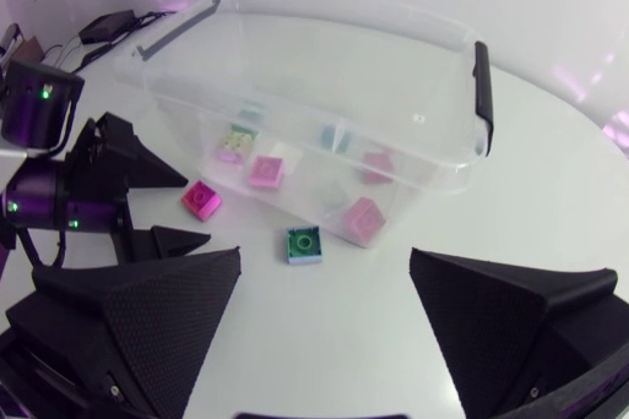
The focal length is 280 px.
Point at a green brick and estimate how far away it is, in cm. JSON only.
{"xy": [304, 244], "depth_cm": 26.1}
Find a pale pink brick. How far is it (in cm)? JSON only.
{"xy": [363, 218], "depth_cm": 22.6}
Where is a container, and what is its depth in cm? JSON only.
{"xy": [316, 52], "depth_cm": 28.4}
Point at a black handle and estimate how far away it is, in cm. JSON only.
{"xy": [483, 94], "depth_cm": 14.0}
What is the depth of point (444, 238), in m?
0.284
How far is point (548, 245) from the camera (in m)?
0.277
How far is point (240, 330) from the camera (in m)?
0.226
